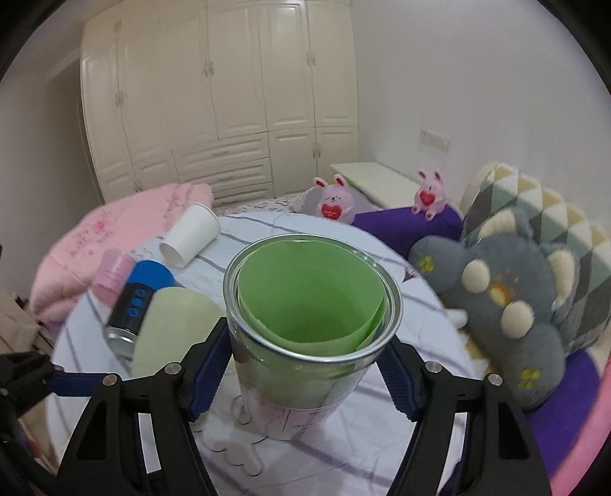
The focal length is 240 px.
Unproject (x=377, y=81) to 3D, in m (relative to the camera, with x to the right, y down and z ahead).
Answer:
(0.558, -1.325, 1.290)

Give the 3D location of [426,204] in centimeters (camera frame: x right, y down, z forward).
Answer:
(41.8, -19.0, 69.0)

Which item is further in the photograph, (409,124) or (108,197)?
(108,197)

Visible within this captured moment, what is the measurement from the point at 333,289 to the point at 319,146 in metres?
1.995

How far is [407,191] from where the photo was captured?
1177 mm

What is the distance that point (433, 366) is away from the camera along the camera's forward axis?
73mm

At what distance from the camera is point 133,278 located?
221 millimetres

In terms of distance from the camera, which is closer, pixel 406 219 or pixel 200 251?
pixel 200 251

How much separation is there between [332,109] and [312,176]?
63.8 centimetres

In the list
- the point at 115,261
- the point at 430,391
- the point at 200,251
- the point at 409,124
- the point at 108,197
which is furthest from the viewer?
the point at 108,197

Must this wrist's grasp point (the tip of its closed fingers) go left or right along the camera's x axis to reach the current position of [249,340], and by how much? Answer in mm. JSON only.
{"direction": "left", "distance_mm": 19}

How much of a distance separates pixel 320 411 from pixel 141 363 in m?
0.138

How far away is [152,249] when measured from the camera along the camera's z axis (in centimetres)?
37.6

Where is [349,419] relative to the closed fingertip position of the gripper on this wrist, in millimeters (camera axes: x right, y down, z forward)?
(37, 88, 23)

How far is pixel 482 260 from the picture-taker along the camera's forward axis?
0.519 m

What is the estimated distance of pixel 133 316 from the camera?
0.603ft

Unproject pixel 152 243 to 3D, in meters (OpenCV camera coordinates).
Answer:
(-0.288, -0.034, 0.392)

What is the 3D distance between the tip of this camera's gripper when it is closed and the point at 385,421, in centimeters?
11.3

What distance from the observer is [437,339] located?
20.2 centimetres

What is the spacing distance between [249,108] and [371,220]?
1.493 metres

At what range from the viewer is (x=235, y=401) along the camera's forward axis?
0.560 feet

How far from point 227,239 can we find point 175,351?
25.6 cm

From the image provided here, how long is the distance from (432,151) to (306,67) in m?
1.202

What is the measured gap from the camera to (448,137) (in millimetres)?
908

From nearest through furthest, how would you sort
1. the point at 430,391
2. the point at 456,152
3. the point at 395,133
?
the point at 430,391 → the point at 456,152 → the point at 395,133

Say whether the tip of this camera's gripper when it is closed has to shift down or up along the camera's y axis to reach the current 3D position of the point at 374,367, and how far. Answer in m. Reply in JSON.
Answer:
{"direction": "down", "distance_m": 0.058}
